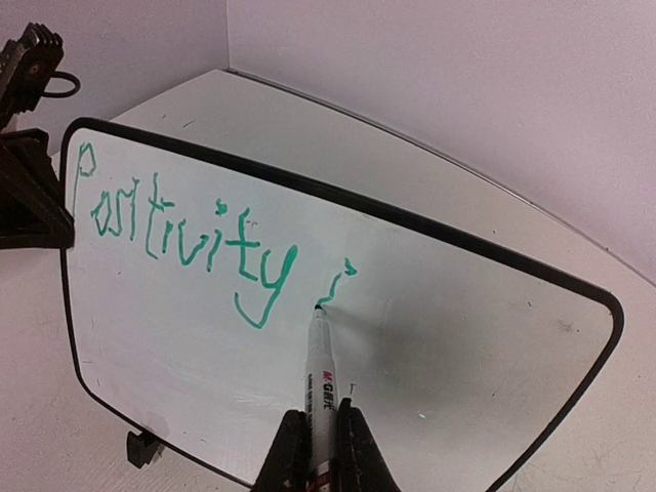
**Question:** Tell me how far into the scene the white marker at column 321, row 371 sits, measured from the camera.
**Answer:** About 10.5 cm.

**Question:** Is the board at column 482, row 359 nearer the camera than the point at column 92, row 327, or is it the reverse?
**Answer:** The board at column 482, row 359.

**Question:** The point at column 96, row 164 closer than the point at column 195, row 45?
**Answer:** Yep.

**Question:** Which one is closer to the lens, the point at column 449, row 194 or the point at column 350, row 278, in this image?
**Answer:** The point at column 350, row 278.

